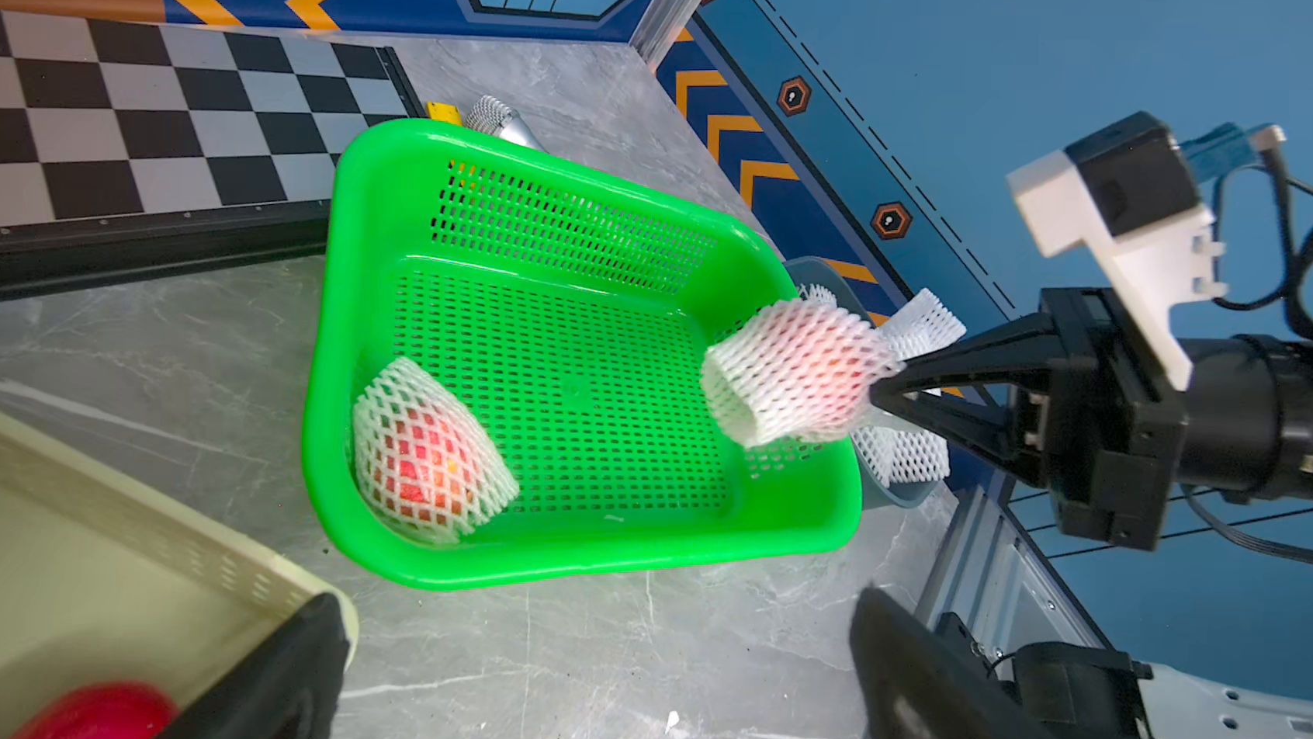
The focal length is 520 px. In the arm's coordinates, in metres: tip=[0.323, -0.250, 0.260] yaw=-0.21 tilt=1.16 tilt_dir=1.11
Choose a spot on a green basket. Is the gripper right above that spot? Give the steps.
Green basket: at (549, 282)
Going straight down, the gripper lands at: (367, 687)
Offset right in the picture ≈ 0.080 m
Offset up in the picture ≈ 0.278 m
Picture right, in the arm's axes = (cos(yaw), sin(yaw)) = (cos(-0.21), sin(-0.21)) = (0.978, -0.208)
Picture up, in the arm's axes = (-sin(yaw), cos(yaw)) = (0.208, 0.978)
Move = offset right × picture right + offset up × picture up = 0.080 × (0.978, -0.208) + 0.278 × (0.208, 0.978) = (0.136, 0.255) m
Target = tip + move = (0.323, -0.250) + (0.136, 0.255) = (0.459, 0.005) m
Distance to move = √(0.136² + 0.255²) = 0.289 m
Lined up (within 0.02 m)? 0.289 ≥ 0.02, so no
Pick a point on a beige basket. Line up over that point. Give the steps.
Beige basket: at (62, 582)
Going straight down, the gripper lands at: (367, 687)
Offset right in the picture ≈ -0.137 m
Offset up in the picture ≈ 0.032 m
Picture right, in the arm's axes = (cos(yaw), sin(yaw)) = (cos(-0.21), sin(-0.21)) = (0.978, -0.208)
Picture up, in the arm's axes = (-sin(yaw), cos(yaw)) = (0.208, 0.978)
Move = offset right × picture right + offset up × picture up = -0.137 × (0.978, -0.208) + 0.032 × (0.208, 0.978) = (-0.127, 0.060) m
Target = tip + move = (0.323, -0.250) + (-0.127, 0.060) = (0.196, -0.190) m
Distance to move = √((-0.127)² + 0.060²) = 0.140 m
Already lined up (within 0.02 m)? 0.140 ≥ 0.02, so no
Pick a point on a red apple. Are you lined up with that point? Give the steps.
Red apple: at (103, 722)
Going straight down, the gripper lands at: (367, 687)
Offset right in the picture ≈ -0.094 m
Offset up in the picture ≈ -0.015 m
Picture right, in the arm's axes = (cos(yaw), sin(yaw)) = (cos(-0.21), sin(-0.21)) = (0.978, -0.208)
Picture up, in the arm's axes = (-sin(yaw), cos(yaw)) = (0.208, 0.978)
Move = offset right × picture right + offset up × picture up = -0.094 × (0.978, -0.208) + (-0.015) × (0.208, 0.978) = (-0.095, 0.005) m
Target = tip + move = (0.323, -0.250) + (-0.095, 0.005) = (0.228, -0.245) m
Distance to move = √((-0.095)² + 0.005²) = 0.095 m
Lined up (within 0.02 m)? 0.095 ≥ 0.02, so no
